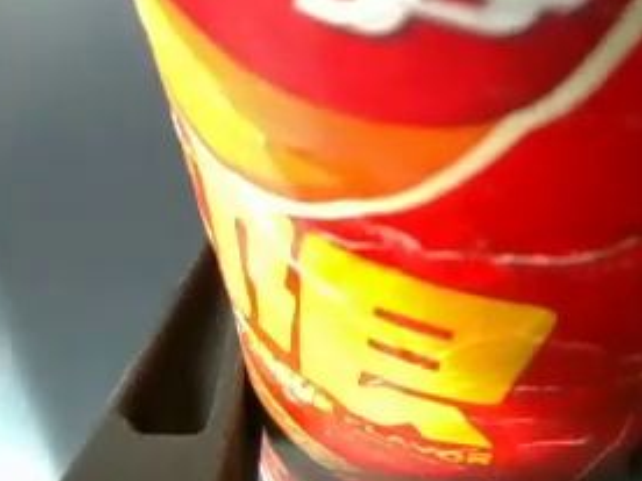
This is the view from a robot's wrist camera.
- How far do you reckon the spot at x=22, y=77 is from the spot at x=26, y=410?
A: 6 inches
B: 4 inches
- B
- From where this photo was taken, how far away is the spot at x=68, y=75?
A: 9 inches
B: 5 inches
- A
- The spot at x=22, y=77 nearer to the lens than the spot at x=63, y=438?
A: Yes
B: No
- B
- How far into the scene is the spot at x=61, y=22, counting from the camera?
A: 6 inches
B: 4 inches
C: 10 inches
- C
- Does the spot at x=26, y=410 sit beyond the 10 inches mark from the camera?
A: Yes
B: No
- B
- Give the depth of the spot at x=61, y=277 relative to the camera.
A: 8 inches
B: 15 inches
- A
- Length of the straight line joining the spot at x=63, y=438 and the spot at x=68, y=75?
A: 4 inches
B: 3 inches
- A
